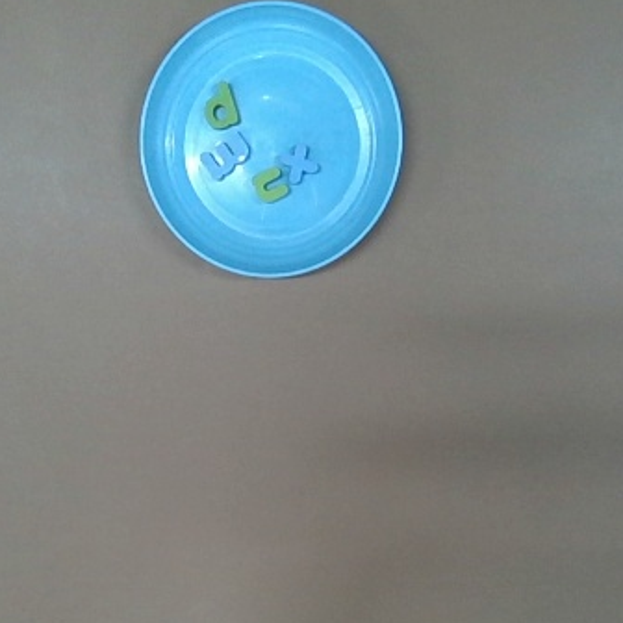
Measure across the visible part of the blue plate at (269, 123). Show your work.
Real size ~ 19.8 cm
Edges: (141, 139), (401, 139)
Apparent size = 401 - 141 = 260 px
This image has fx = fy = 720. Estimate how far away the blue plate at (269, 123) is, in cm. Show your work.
Depth = focal length * real size / apparent size = 720 * 19.8 / 260 = 54.8 cm
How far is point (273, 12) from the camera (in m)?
0.53
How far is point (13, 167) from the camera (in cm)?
57.7
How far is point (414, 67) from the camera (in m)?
0.55
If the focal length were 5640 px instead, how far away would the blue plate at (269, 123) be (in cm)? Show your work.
Depth = focal length * real size / apparent size = 5640 * 19.8 / 260 = 429.5 cm
